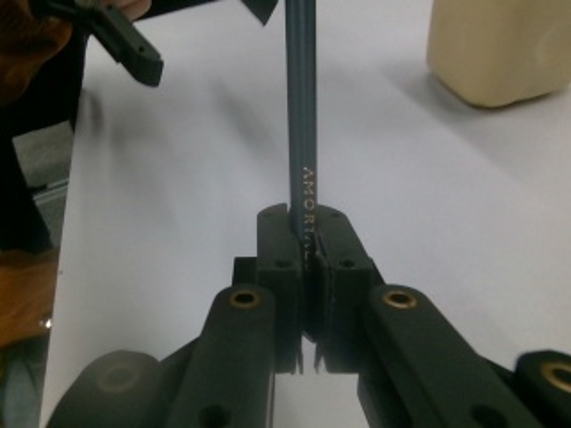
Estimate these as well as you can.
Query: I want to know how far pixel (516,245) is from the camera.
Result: Roughly 8.1 inches
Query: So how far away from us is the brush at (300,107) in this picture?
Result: Roughly 3.3 inches
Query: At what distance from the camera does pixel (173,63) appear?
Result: Roughly 16.0 inches
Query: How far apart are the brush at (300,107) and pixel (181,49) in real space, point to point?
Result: Roughly 15.7 inches
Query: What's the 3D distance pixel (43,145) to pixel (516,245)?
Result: Roughly 73.0 inches
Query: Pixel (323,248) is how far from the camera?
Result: Roughly 3.3 inches
